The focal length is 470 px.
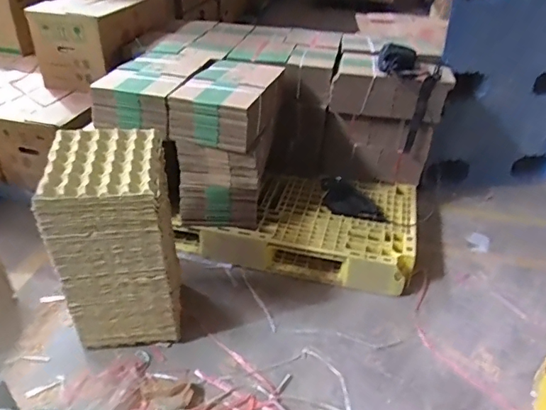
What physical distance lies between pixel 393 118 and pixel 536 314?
88.9 centimetres

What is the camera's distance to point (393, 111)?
1.769 metres

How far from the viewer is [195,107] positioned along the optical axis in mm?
1512

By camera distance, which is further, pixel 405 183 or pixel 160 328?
pixel 405 183

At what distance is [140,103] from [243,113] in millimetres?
368

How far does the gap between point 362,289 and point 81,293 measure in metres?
0.941

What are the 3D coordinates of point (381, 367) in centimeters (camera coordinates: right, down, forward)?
(33.2, 49.4, 142.3)

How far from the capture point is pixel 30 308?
1.517 meters

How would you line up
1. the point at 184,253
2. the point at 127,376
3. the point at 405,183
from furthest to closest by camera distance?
the point at 405,183 > the point at 184,253 > the point at 127,376

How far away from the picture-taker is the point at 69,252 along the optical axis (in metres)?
1.205

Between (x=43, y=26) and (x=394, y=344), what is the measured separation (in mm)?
1750

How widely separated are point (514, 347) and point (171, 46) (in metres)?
1.749

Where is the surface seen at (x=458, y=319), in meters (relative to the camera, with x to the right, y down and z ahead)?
(0.644, 0.398, 1.621)

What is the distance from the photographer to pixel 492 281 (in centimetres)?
179.7

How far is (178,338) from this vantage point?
4.692 feet

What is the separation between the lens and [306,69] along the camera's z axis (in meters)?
1.820

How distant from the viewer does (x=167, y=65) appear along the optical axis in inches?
73.11

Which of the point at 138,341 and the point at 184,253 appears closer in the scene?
the point at 138,341

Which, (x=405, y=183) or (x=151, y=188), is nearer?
(x=151, y=188)

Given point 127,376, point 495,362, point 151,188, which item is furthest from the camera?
point 495,362

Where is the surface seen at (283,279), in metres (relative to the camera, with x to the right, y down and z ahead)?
(0.037, 0.270, 1.699)

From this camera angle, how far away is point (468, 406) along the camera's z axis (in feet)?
4.348

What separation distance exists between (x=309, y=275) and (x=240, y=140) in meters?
0.568
